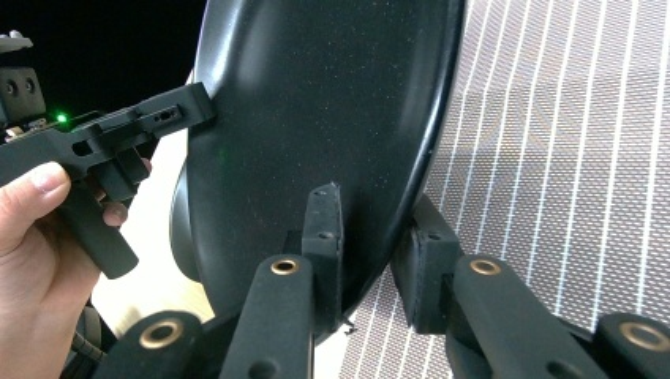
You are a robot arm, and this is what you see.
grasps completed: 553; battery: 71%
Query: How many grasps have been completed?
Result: 553 grasps
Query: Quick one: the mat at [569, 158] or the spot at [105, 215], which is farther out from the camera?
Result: Out of the spot at [105, 215] and the mat at [569, 158], the one further from the camera is the spot at [105, 215].
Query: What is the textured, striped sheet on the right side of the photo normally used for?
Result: Protecting a table surface
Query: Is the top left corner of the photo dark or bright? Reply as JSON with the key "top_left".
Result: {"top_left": "dark"}
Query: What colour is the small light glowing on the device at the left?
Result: The small light is green.
